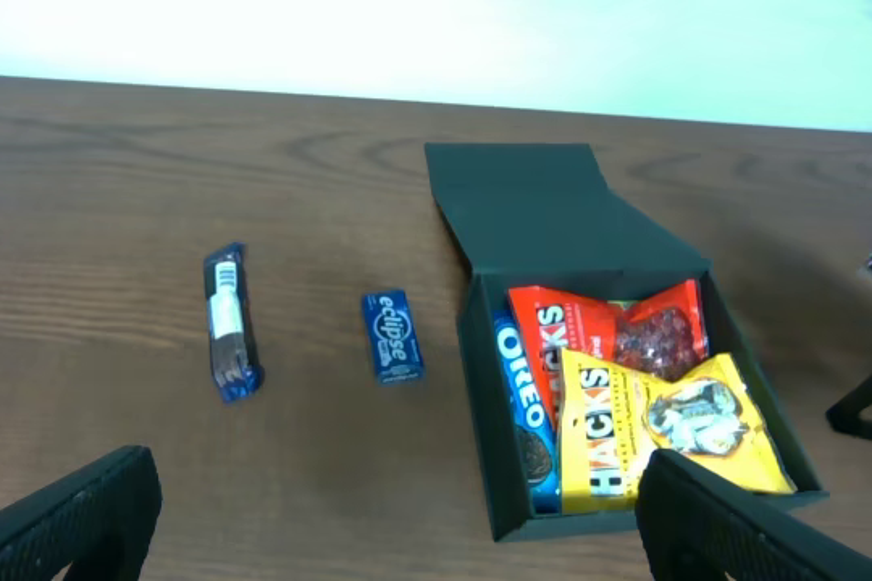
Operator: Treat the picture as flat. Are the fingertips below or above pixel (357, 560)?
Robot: above
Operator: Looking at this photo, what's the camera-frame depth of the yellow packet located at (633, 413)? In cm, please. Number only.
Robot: 35.9
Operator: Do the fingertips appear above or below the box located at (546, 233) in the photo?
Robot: below
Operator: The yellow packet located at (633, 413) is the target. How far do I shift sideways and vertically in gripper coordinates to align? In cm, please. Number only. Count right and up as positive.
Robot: 16.5, -16.2
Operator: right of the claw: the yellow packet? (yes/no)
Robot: yes
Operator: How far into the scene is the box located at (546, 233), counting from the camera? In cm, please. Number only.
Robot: 47.6
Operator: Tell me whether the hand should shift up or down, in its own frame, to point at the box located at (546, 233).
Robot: down
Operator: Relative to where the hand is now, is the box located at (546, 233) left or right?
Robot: right
